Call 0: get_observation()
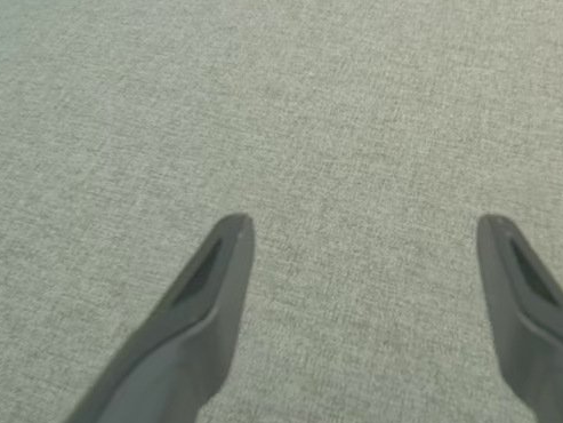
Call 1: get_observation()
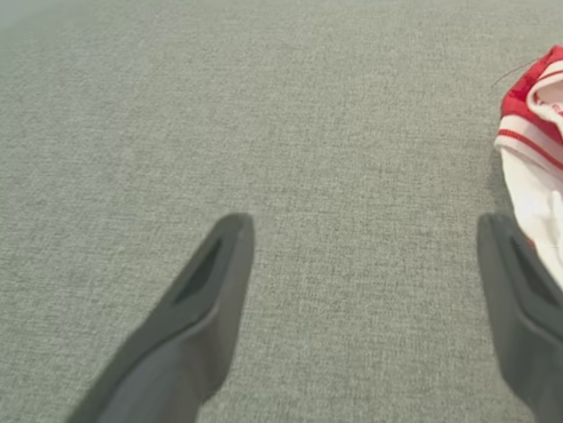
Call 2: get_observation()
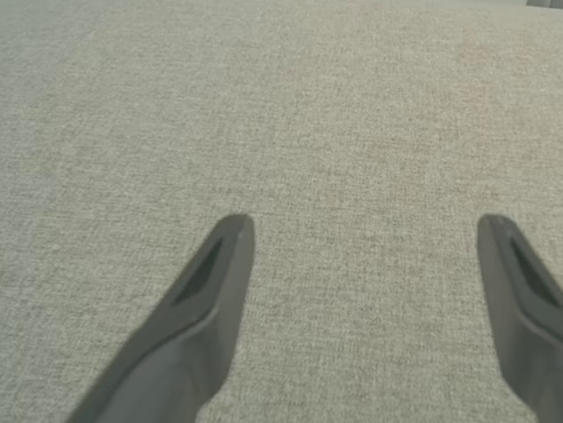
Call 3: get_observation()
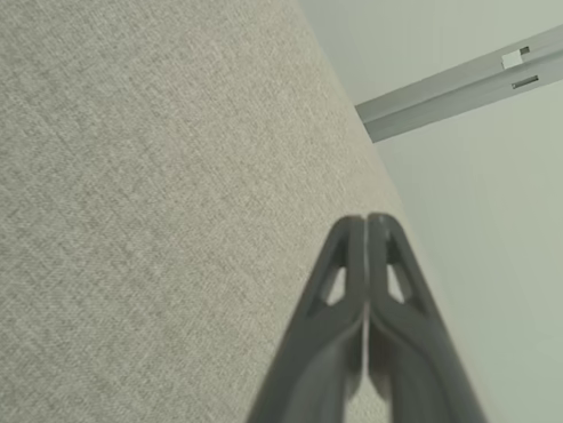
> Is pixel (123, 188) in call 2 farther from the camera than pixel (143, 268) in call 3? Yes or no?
yes
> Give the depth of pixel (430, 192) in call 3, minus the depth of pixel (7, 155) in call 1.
52.8 cm
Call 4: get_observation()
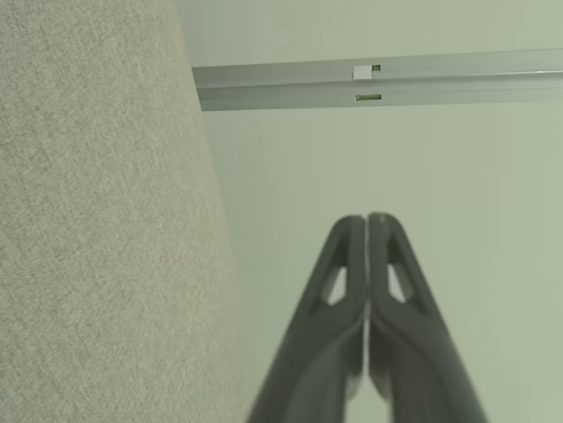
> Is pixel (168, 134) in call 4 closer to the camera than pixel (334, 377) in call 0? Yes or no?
no
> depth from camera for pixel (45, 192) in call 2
approx. 24.5 cm
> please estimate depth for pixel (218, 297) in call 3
approx. 22.6 cm
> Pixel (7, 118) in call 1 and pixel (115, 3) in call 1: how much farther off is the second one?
approx. 13.3 cm
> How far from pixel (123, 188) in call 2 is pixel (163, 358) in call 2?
approx. 17.5 cm
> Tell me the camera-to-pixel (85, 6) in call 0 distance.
approx. 28.9 cm
